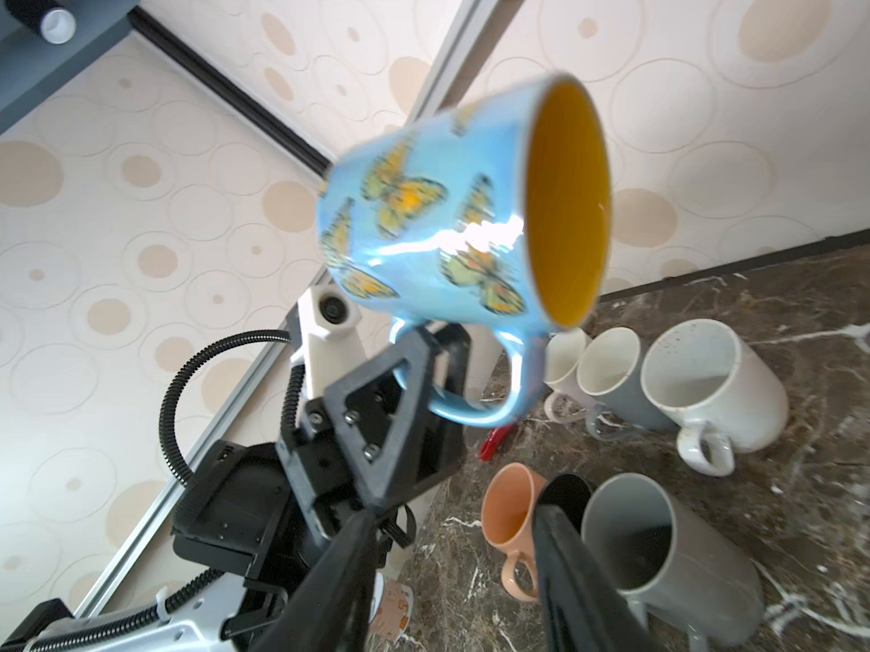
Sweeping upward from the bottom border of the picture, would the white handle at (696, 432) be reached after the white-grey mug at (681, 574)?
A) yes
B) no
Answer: A)
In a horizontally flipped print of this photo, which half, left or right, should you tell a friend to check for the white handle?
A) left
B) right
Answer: A)
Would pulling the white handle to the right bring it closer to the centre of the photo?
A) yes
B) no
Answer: B)
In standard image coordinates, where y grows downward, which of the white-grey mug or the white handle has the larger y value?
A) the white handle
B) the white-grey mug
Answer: B)
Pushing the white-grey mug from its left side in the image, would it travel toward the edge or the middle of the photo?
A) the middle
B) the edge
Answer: B)
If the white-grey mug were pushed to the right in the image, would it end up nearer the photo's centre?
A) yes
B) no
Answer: B)
